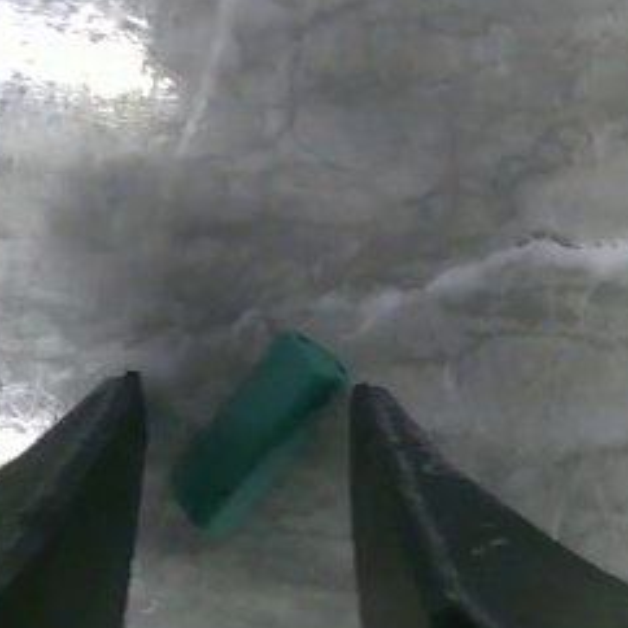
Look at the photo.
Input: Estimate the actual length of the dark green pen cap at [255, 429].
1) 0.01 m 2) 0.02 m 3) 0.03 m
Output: 3
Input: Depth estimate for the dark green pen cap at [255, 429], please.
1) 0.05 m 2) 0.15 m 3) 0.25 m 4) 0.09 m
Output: 2
